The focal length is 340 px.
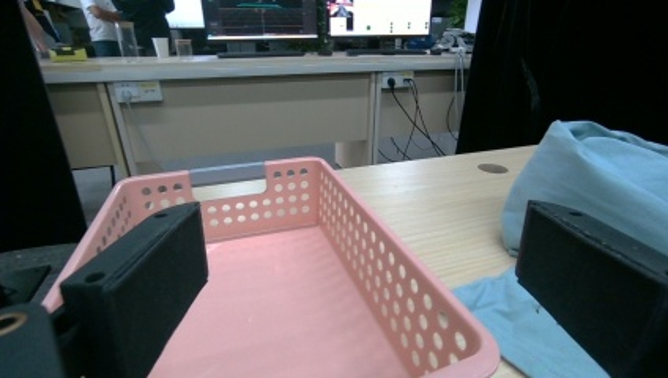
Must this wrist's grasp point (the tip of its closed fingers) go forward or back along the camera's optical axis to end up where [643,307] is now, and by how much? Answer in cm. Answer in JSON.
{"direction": "back", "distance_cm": 5.2}

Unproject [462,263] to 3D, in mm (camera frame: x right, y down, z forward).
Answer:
(132, 76, 345)

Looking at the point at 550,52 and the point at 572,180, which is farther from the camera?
the point at 550,52

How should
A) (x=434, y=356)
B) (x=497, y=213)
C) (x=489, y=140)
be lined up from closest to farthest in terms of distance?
(x=434, y=356) → (x=497, y=213) → (x=489, y=140)

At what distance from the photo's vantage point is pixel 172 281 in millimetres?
74

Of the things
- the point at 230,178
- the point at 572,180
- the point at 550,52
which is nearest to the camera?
the point at 572,180

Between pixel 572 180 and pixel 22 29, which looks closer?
pixel 572 180

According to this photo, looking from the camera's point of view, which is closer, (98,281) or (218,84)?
(98,281)

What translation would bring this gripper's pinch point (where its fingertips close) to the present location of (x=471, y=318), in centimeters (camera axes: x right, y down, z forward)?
(5.9, 5.9, 5.7)

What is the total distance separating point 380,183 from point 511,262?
231 millimetres

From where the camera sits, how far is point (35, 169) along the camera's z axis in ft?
3.456

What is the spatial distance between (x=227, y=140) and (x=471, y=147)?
117.2 centimetres

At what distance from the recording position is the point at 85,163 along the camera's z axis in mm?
1496

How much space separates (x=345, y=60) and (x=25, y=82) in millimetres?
1217

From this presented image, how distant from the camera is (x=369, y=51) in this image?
1905 millimetres

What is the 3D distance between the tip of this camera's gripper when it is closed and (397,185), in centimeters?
42.3

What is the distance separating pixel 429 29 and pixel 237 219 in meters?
2.007

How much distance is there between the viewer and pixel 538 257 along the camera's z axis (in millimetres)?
87

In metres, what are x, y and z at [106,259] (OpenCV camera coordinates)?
(-0.042, 0.013, 0.063)

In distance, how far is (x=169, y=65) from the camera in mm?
1450

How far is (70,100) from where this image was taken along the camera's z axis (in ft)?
4.531

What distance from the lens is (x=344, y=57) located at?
1726 mm

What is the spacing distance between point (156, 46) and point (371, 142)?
1.235 meters

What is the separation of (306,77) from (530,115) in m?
1.010

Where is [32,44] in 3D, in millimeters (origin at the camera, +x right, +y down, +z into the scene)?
(-854, -409, 965)

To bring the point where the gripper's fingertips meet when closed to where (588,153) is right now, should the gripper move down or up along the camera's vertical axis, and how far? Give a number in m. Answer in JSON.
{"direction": "up", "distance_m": 0.038}

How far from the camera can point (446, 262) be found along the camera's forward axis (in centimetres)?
34.6
